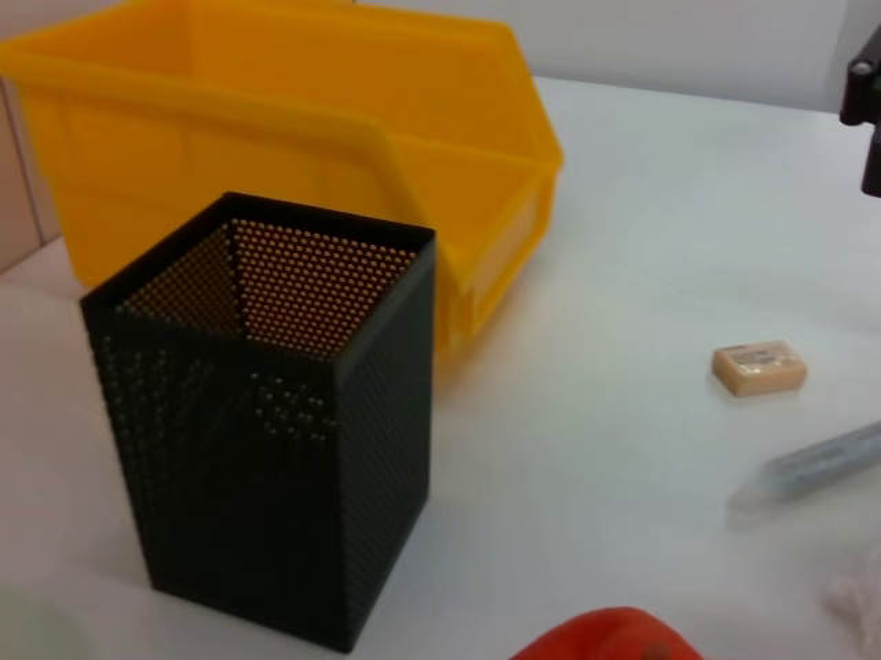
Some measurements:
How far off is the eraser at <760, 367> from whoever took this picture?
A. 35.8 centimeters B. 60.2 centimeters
A
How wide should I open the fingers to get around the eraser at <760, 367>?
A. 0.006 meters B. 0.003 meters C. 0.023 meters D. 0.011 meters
C
